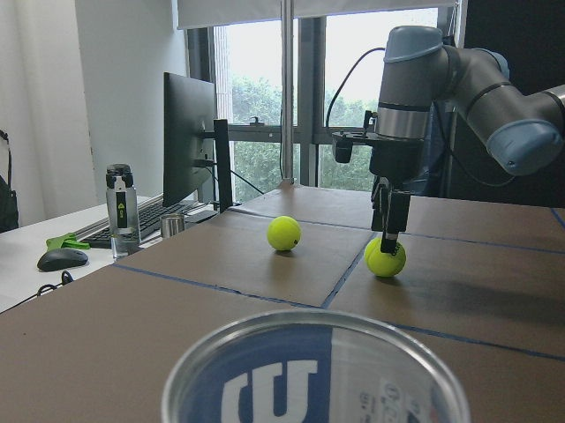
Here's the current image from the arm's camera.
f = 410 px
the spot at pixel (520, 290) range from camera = 0.63 m
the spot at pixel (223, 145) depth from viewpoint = 1.21 m
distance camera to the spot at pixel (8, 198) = 1.39 m
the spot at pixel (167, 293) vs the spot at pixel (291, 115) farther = The spot at pixel (291, 115)
